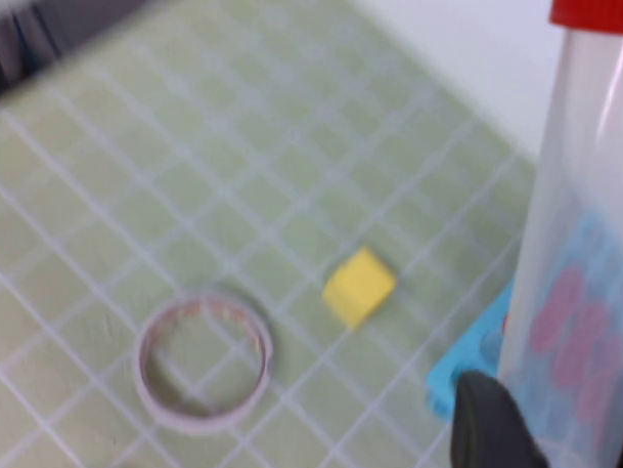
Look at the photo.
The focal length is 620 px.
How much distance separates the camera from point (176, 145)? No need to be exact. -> 50 centimeters
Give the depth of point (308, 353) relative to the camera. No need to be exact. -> 44 centimeters
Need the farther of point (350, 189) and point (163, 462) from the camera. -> point (350, 189)
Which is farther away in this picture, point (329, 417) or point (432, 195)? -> point (432, 195)
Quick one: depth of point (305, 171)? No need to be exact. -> 51 centimeters
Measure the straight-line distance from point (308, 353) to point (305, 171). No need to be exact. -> 15 centimeters
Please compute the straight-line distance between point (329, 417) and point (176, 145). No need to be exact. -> 24 centimeters
